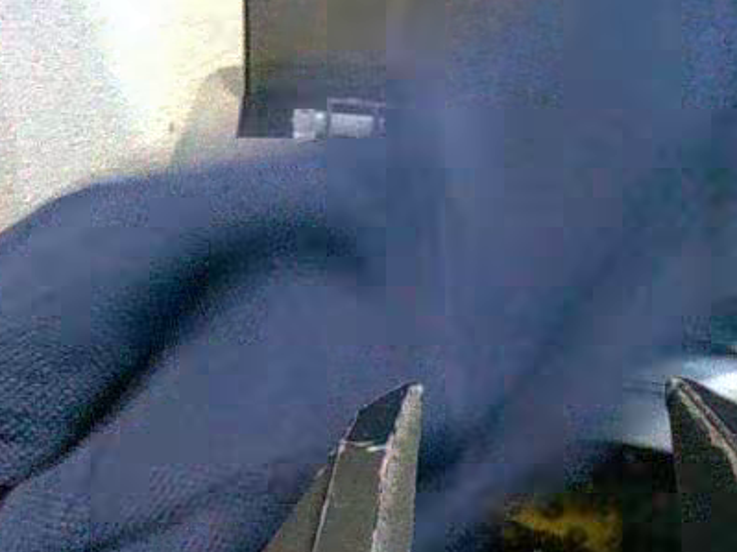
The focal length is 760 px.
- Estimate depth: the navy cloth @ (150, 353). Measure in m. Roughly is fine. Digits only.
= 0.13
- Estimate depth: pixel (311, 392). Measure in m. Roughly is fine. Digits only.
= 0.13
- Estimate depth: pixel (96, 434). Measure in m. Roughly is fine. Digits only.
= 0.12
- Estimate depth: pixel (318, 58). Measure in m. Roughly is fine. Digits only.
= 0.38
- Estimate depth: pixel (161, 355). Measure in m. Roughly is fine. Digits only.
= 0.13
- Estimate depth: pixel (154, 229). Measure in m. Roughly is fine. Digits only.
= 0.13
